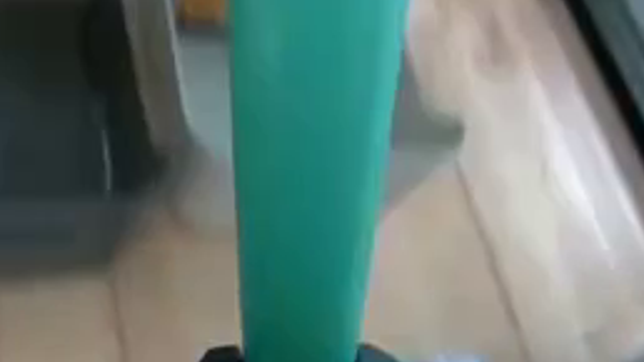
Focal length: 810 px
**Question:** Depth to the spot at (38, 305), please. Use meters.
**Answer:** Roughly 0.361 meters

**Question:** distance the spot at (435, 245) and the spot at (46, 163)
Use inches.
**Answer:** Roughly 8.4 inches

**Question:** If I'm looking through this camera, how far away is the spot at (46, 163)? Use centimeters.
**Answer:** Roughly 40.3 centimeters

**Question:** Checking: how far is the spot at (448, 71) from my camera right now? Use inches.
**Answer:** Roughly 21.2 inches

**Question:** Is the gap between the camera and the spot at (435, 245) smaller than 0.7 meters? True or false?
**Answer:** True

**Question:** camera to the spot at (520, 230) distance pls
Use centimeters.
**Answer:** Roughly 48.5 centimeters

